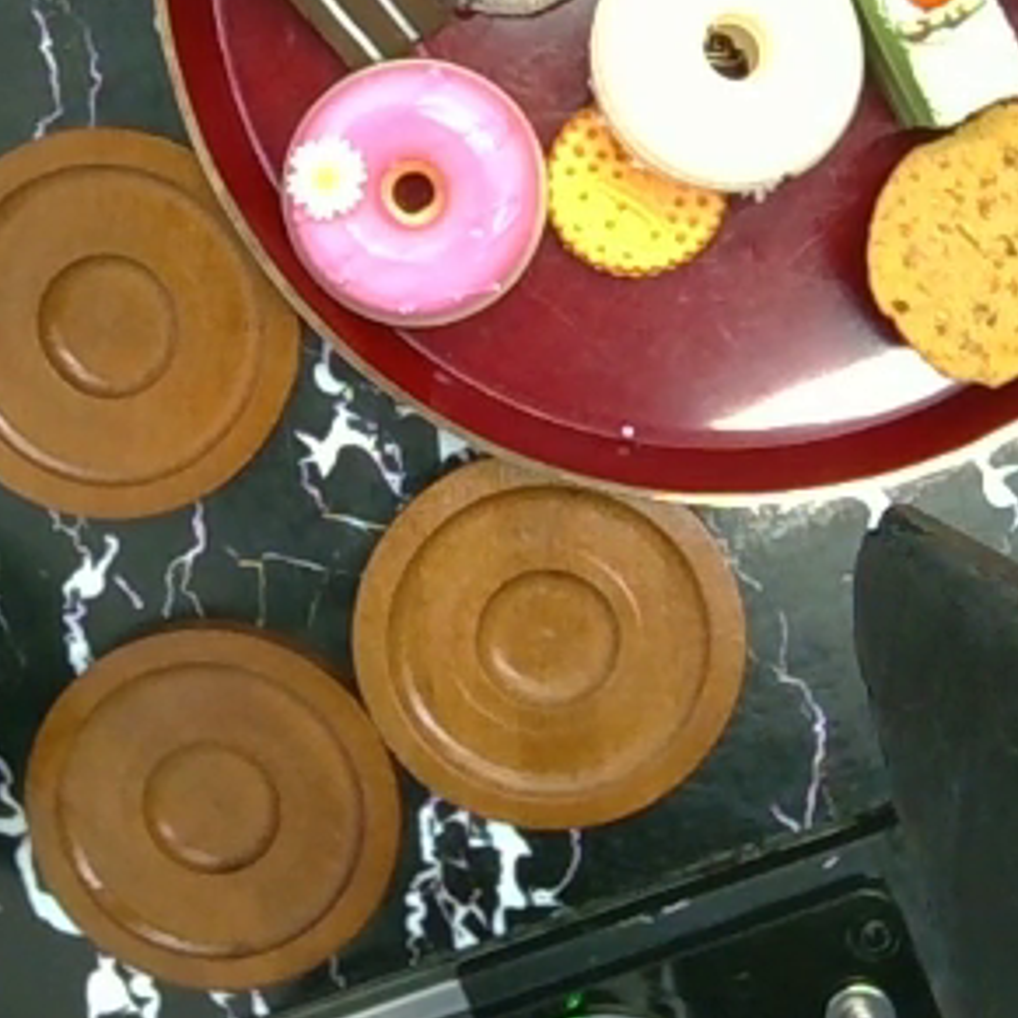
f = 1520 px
- The pink doughnut seen at (414, 155) narrower than 3 centimetres?
A) No B) Yes
- A
- In this photo, with respect to the pink doughnut seen at (414, 155), does the white doughnut seen at (732, 131) appear left or right?
A) right B) left
- A
